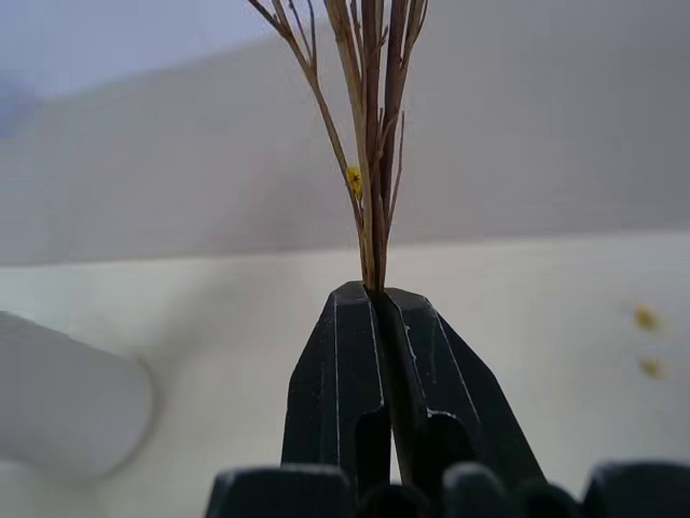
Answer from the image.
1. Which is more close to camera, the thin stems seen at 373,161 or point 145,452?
The thin stems seen at 373,161
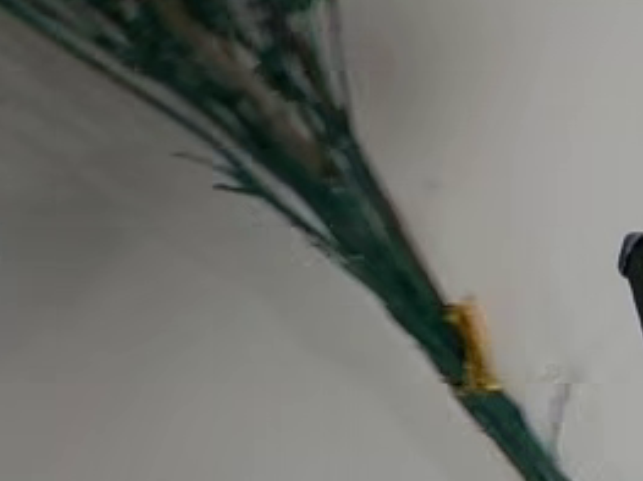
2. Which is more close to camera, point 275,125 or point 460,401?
Point 275,125
